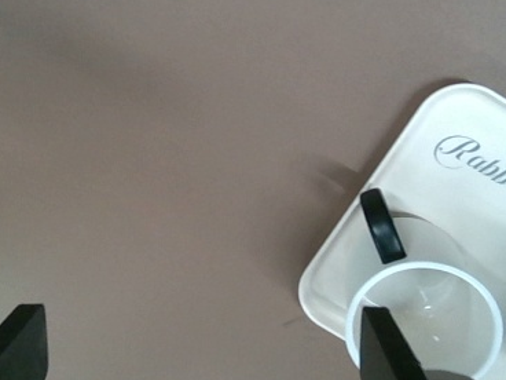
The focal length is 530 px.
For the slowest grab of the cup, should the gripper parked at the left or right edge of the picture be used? Left
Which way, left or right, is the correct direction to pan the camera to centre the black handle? Right
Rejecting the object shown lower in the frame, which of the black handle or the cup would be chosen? The black handle
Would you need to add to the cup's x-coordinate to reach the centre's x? No
